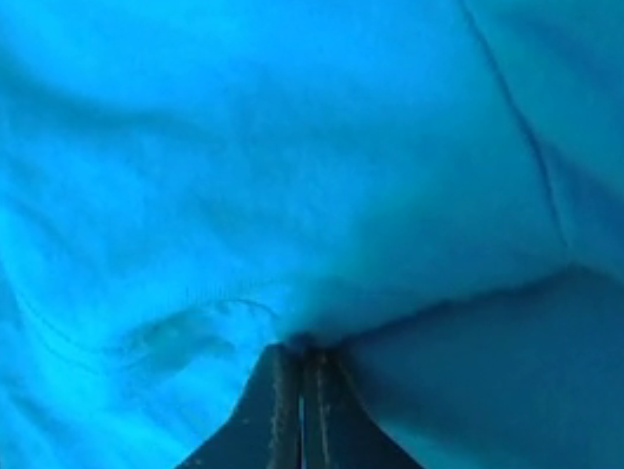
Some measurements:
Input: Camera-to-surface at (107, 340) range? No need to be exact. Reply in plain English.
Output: The surface at (107, 340) lies at roughly 17 cm from the camera.
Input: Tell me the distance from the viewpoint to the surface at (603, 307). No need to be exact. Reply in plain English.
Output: The distance from the camera to the surface at (603, 307) is 11 cm.
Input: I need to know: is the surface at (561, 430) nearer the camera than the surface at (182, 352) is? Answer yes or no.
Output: Yes
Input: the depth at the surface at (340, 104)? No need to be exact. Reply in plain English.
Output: In camera coordinates, the surface at (340, 104) has a depth of 12 cm.
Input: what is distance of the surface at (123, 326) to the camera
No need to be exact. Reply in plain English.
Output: The camera sees the surface at (123, 326) at a depth of 17 cm.
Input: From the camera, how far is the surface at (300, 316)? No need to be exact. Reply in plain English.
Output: The camera is separated from the surface at (300, 316) by 14 cm.
